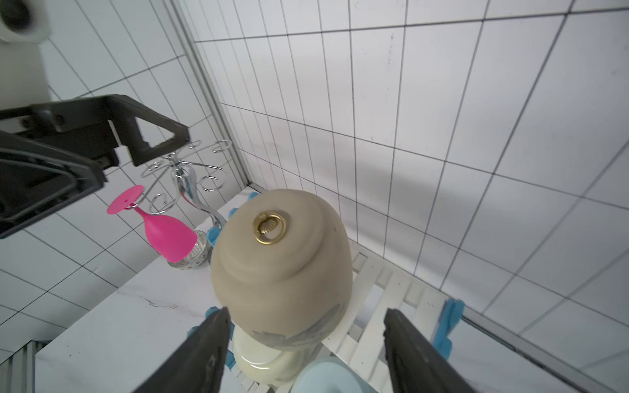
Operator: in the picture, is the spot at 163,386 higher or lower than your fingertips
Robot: Lower.
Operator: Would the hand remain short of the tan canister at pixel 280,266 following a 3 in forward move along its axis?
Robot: No.
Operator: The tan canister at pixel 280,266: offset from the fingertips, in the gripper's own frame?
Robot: 0.8 in to the left, 1.0 in down, 2.3 in forward.
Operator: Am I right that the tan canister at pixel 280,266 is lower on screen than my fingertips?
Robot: No.
